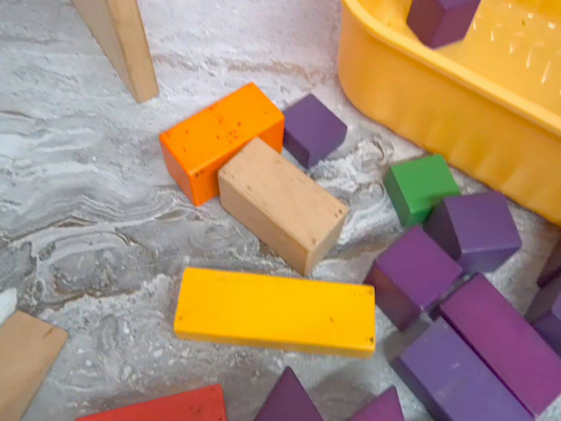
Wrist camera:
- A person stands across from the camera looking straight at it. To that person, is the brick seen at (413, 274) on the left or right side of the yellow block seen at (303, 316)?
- left
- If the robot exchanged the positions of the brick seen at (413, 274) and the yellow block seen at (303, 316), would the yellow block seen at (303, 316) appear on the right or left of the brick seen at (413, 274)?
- right
